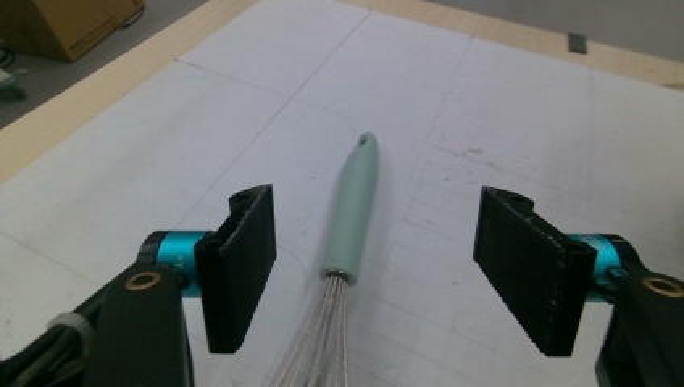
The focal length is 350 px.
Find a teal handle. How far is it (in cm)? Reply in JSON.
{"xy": [342, 252], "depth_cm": 19.3}
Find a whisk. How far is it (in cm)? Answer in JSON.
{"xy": [316, 366], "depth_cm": 18.0}
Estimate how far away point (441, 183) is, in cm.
26.0
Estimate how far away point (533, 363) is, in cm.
18.6
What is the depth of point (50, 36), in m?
1.32
